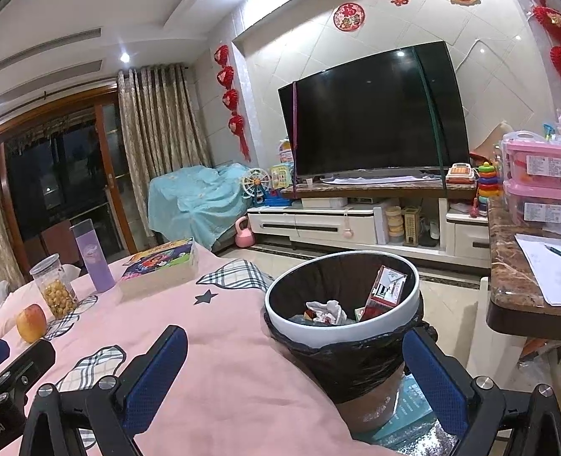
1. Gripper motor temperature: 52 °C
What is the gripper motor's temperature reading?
The gripper motor temperature reads 52 °C.
2. How far would I have to move to get from the point at (x=203, y=380) to the spot at (x=328, y=311) in a straight line? A rough figure will do. Use a full sentence.
The distance of the point at (x=203, y=380) from the spot at (x=328, y=311) is about 21 cm.
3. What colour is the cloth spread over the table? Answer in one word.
Pink
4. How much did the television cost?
Can't tell from the photo.
5. Compare the depth of the spot at (x=328, y=311) and the point at (x=442, y=409); which is closer to the camera? Use a full sentence.
In the depth comparison of the spot at (x=328, y=311) and the point at (x=442, y=409), the closer one is the point at (x=442, y=409).
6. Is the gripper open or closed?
The gripper is open.
